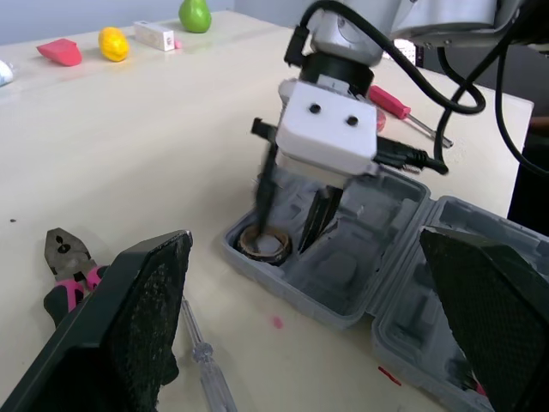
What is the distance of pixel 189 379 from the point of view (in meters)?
0.189

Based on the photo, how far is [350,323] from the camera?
0.213 m

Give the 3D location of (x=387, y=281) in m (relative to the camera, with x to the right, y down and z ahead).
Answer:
(0.078, 0.054, 0.239)

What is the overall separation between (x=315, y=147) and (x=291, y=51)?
0.099 meters

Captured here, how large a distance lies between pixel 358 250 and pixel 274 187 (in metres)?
0.088

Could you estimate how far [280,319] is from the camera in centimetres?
22.5

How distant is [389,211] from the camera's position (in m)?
0.315

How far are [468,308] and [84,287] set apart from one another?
22.1cm

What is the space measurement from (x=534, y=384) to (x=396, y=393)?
159mm

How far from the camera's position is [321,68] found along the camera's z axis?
0.212m

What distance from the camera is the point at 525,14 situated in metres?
0.176

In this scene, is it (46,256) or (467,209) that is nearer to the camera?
(46,256)

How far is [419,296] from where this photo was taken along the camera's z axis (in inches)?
9.48

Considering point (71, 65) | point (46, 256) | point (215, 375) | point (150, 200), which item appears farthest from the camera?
point (71, 65)

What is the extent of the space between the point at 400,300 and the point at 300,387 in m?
0.091

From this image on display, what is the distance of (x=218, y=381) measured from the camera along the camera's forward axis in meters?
0.189

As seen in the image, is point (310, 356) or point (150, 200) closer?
point (310, 356)

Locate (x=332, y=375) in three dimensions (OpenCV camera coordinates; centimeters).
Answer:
(3.3, 10.2, 20.0)

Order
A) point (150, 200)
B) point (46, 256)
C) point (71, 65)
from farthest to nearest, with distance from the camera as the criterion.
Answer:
point (71, 65) > point (150, 200) > point (46, 256)

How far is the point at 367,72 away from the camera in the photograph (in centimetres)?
21.6

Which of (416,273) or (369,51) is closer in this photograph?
(369,51)

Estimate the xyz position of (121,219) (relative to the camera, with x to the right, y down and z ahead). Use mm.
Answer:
(-131, 12, 283)

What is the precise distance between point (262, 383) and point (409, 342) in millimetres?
94
